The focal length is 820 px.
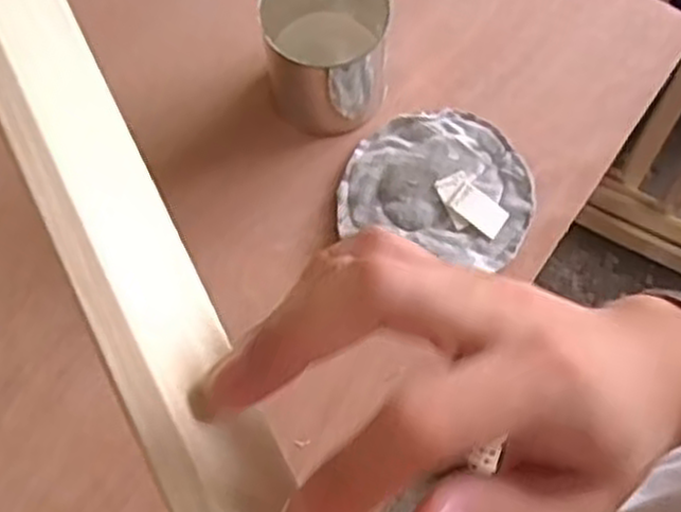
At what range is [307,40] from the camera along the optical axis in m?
0.675

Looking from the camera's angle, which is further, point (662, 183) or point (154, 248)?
point (662, 183)

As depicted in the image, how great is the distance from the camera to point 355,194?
0.667m

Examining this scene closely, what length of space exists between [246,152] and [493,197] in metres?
0.210

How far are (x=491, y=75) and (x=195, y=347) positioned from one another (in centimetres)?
51.6

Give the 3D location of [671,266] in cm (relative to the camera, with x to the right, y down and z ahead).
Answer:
(57.6, 1.8, 141.5)

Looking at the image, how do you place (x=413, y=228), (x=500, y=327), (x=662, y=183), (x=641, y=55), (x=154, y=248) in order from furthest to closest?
1. (x=662, y=183)
2. (x=641, y=55)
3. (x=413, y=228)
4. (x=154, y=248)
5. (x=500, y=327)

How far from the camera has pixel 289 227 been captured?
26.13 inches

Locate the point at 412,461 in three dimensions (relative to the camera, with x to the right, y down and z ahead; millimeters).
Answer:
(18, 50, 201)

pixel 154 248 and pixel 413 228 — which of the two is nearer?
pixel 154 248

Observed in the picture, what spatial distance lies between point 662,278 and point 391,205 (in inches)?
36.03

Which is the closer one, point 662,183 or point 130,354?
point 130,354

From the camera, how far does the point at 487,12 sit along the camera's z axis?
723 millimetres

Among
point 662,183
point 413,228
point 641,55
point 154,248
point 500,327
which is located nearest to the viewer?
point 500,327

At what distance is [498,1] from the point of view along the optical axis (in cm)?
72.8

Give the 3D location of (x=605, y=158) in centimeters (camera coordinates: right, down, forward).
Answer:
(22.2, -8.2, 67.7)

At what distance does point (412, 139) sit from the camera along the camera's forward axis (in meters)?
0.681

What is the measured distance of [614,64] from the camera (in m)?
0.711

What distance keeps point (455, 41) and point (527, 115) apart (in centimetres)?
9.2

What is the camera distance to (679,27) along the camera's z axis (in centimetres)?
71.5

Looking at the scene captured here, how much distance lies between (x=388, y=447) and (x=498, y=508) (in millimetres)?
38

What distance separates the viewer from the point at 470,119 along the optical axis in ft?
2.256
